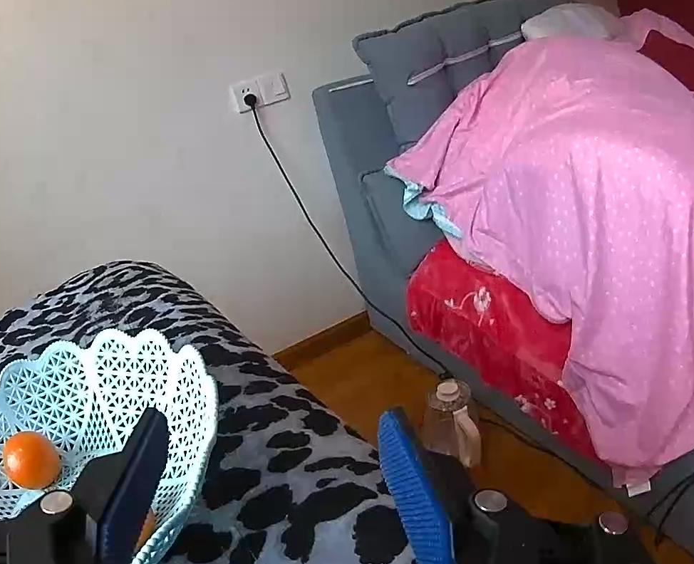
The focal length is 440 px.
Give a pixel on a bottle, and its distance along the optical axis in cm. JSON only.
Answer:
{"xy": [449, 420], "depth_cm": 93.8}

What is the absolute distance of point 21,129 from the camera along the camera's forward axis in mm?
903

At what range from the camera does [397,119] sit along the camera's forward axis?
1.271 metres

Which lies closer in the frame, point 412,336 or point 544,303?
point 544,303

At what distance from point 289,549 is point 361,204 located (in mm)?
1218

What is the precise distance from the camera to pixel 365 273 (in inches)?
57.45

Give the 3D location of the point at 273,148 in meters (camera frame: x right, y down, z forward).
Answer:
(-0.213, -0.411, 1.289)

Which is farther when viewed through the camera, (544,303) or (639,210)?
(544,303)

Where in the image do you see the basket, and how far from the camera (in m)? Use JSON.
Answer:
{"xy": [160, 370], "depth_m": 0.243}

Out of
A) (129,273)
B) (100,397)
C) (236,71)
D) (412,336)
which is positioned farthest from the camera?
(412,336)

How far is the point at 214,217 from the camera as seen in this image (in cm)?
124.8

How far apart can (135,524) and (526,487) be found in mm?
1025

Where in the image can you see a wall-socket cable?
(317, 231)

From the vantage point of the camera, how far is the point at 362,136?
128.1 cm

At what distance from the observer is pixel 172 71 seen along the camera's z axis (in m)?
1.082

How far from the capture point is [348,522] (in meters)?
0.173

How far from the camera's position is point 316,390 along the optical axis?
4.487ft

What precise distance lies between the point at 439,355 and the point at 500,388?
0.257 metres

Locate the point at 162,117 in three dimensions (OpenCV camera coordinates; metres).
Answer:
(-0.502, -0.477, 1.101)

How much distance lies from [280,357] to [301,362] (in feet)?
0.270
